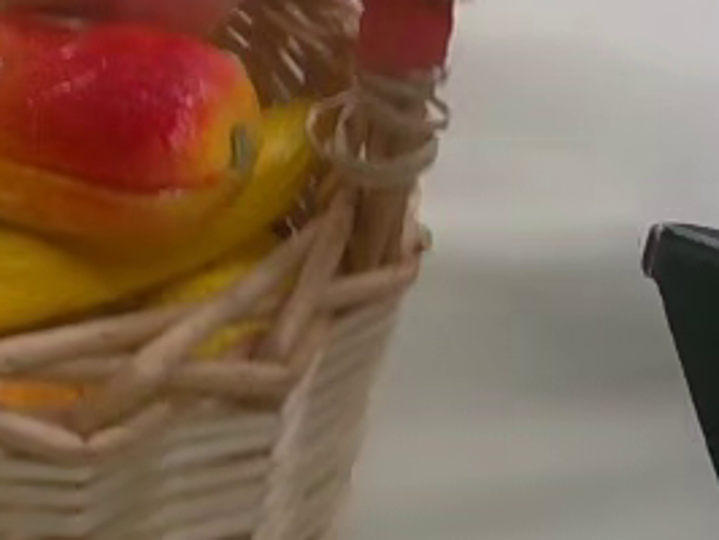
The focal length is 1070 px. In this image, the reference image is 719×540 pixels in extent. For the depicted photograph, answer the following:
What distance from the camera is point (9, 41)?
8.33 inches

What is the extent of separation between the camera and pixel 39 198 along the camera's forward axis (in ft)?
0.665

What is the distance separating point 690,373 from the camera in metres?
0.102

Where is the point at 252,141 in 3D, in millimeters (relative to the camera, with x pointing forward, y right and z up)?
(218, -22, 26)

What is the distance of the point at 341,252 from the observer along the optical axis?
16.1 cm

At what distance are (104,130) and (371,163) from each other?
67 millimetres

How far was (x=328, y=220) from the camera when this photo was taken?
0.160 m

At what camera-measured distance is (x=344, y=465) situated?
21.6 centimetres

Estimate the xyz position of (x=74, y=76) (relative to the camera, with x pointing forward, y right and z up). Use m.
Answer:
(0.205, -0.056, 0.038)

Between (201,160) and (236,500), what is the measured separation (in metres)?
0.068

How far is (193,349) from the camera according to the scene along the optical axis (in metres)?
0.146

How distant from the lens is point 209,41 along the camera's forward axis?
251mm

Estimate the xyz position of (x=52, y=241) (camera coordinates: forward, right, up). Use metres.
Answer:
(0.211, -0.062, 0.006)

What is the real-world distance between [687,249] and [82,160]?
129mm

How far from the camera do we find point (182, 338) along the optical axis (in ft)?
0.475
